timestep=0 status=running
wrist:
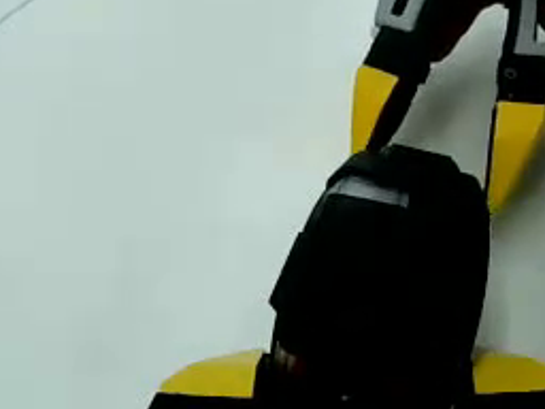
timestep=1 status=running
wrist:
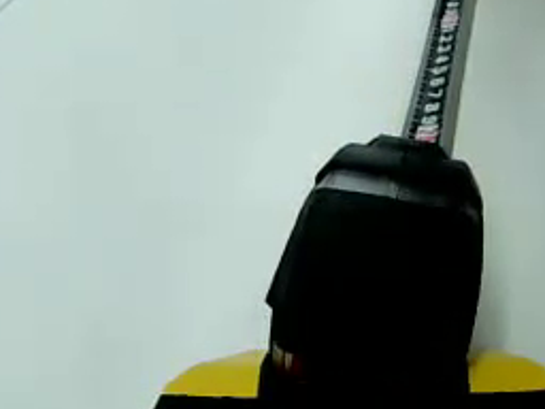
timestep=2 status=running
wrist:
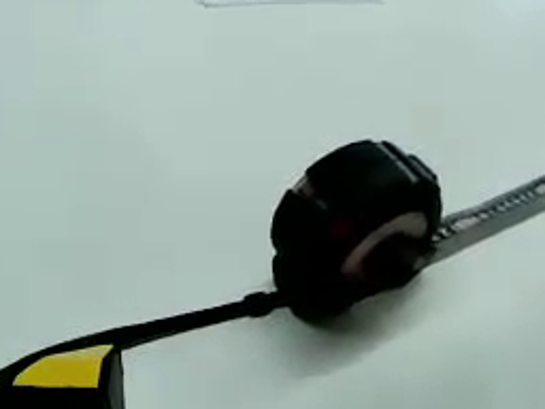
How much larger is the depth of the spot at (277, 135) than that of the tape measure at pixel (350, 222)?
15.8 centimeters
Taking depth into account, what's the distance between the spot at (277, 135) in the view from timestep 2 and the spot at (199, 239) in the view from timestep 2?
12.2 centimeters
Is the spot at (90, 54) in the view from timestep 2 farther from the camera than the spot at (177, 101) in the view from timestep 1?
yes
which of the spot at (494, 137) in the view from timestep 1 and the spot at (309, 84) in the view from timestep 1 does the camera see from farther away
the spot at (309, 84) in the view from timestep 1
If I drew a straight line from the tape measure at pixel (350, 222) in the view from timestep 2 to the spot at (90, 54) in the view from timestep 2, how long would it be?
34.7 centimeters
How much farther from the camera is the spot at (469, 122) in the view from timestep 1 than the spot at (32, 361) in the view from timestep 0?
4.2 centimeters
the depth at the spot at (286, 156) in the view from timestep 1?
21.7 centimeters
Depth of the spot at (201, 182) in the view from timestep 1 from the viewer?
21.6 centimeters
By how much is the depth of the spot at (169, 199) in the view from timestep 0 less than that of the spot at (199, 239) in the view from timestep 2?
4.9 centimeters
